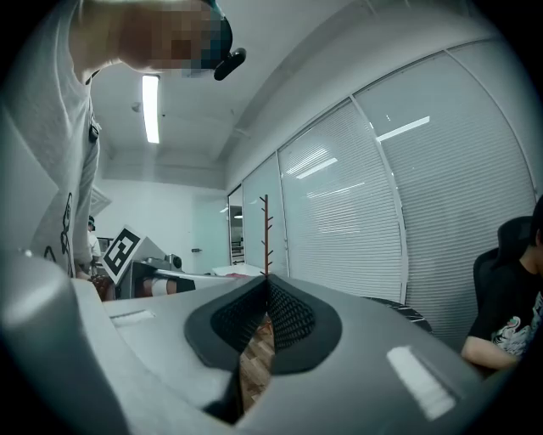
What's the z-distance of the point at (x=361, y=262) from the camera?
0.94 metres
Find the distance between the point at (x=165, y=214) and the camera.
2.66 metres
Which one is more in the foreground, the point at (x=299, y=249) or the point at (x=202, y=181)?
The point at (x=299, y=249)
